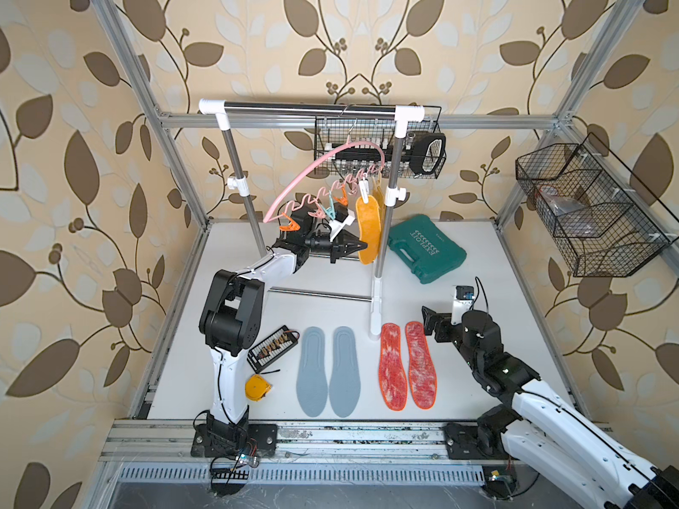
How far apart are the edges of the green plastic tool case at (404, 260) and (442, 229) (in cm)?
18.8
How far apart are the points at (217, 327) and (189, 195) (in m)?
0.76
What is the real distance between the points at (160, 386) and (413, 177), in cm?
91.6
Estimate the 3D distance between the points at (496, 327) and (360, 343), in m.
0.41
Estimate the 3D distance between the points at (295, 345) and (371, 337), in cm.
22.5
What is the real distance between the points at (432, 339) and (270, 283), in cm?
54.3
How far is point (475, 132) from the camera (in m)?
0.97
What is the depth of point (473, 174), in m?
1.10
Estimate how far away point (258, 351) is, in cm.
89.0
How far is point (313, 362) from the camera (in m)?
0.88
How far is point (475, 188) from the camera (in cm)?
113.7
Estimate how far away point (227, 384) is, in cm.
60.2
